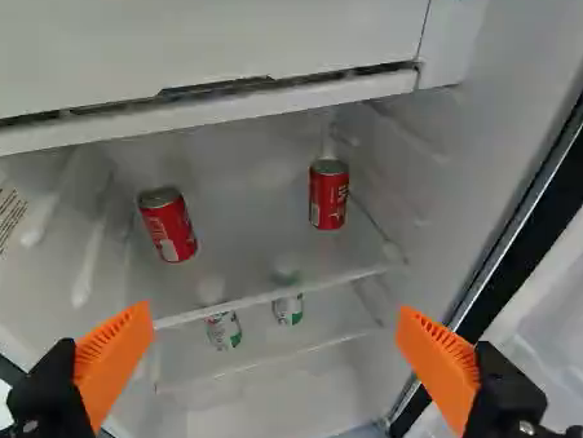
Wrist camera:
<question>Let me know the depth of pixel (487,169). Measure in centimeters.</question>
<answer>Its depth is about 28.8 centimeters.</answer>
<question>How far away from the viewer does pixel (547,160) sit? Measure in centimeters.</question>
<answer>That's 24.9 centimeters.</answer>
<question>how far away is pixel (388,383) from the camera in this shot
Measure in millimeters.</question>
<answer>The depth is 562 millimeters.</answer>
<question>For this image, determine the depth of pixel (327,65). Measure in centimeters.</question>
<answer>It's roughly 24.7 centimeters from the lens.</answer>
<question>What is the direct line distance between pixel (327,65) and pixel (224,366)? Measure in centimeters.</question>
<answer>Estimated: 45.4 centimeters.</answer>
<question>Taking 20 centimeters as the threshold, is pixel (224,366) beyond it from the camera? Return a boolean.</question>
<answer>true</answer>
